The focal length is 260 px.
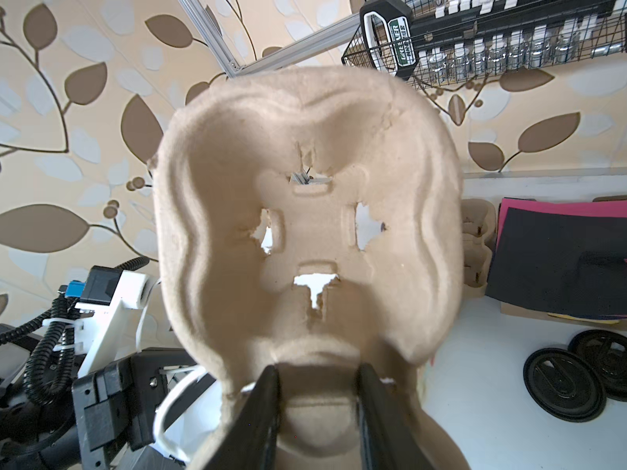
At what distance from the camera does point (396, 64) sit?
1.472 feet

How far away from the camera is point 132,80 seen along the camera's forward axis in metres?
0.634

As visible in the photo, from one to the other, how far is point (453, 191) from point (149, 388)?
0.273 m

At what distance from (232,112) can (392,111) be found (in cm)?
5.6

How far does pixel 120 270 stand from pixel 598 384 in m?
0.601

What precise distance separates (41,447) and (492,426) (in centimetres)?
53.1

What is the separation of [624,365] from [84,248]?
99.2 centimetres

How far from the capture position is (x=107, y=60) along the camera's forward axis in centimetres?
59.5

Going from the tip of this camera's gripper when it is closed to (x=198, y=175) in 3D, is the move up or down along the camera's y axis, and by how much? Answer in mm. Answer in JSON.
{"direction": "up", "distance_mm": 69}

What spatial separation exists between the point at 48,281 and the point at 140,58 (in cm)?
51.9

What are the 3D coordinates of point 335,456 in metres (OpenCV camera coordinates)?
(0.008, 0.076, 0.098)

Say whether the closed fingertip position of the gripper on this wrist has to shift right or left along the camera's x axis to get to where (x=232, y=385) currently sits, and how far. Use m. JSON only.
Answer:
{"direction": "left", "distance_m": 0.031}

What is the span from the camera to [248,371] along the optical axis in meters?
0.106

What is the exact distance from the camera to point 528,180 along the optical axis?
598 millimetres

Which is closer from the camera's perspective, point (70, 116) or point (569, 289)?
point (569, 289)

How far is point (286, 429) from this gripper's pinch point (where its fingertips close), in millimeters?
21

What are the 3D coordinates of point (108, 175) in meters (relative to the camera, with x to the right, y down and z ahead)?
(-0.479, -0.132, 0.623)

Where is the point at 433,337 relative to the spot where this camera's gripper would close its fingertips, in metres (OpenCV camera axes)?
(0.043, -0.013, 0.000)

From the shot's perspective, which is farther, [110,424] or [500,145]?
[500,145]

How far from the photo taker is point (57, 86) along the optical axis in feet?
1.771

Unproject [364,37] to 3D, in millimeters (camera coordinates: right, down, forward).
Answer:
(87, -314, 437)

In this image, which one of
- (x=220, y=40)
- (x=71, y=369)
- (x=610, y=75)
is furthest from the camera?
(x=220, y=40)

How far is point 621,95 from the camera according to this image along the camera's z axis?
0.448 m

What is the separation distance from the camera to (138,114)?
653 millimetres

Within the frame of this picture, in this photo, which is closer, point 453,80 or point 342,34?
point 453,80

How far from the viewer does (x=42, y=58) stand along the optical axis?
1.705 feet

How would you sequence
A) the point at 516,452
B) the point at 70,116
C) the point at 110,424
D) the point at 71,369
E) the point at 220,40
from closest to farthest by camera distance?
1. the point at 110,424
2. the point at 71,369
3. the point at 516,452
4. the point at 70,116
5. the point at 220,40
